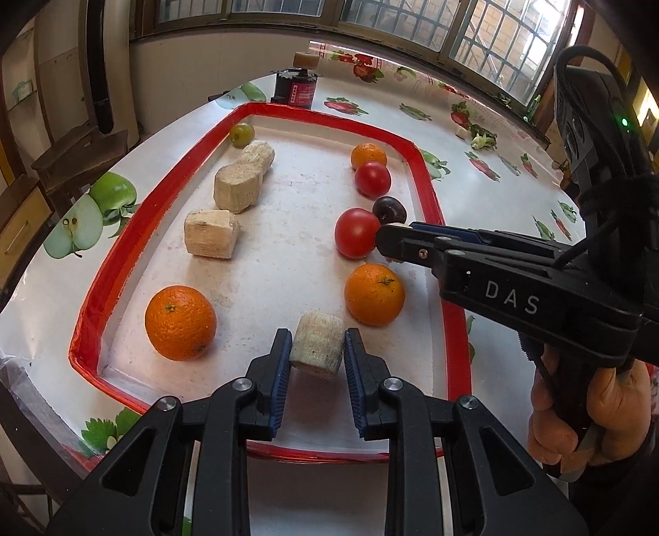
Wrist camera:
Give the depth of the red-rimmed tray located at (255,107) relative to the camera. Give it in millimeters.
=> 245 millimeters
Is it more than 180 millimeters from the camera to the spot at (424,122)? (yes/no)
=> yes
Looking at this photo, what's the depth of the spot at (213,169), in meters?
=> 0.204 meters
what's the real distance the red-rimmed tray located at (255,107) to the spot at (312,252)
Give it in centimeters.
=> 20.3 centimeters
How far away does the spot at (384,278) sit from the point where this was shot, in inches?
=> 5.3 inches
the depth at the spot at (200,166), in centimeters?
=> 18.7 centimeters
